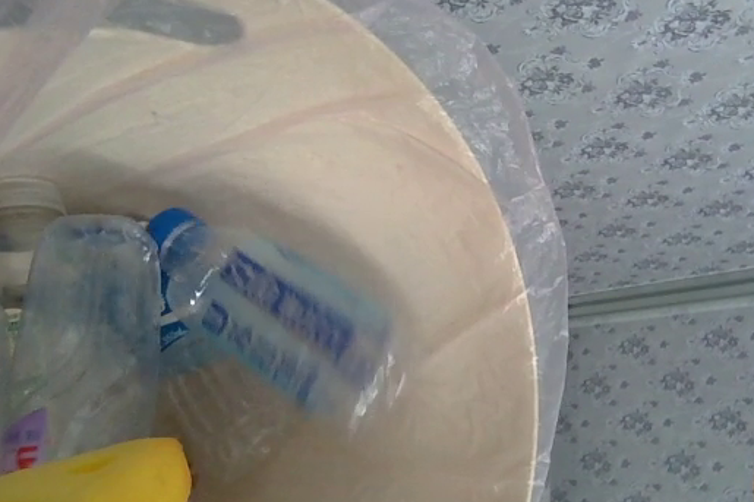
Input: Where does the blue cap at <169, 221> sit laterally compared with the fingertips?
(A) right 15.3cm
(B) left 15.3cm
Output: (B) left 15.3cm
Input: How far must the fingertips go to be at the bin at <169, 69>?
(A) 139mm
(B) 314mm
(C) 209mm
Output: (C) 209mm
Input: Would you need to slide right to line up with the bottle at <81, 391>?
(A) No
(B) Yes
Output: (A) No
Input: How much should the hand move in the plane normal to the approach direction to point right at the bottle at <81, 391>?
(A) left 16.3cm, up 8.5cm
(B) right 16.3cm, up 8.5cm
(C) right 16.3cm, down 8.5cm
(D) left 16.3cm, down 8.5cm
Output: (D) left 16.3cm, down 8.5cm
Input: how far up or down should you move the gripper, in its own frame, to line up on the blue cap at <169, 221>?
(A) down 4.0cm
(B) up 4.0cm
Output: (A) down 4.0cm
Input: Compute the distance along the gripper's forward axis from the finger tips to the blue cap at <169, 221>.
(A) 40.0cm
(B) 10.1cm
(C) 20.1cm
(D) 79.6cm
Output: (C) 20.1cm
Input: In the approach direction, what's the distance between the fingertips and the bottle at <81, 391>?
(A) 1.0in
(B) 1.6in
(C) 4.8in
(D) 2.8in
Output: (C) 4.8in
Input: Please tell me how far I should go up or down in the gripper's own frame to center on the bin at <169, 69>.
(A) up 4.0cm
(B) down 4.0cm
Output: (A) up 4.0cm
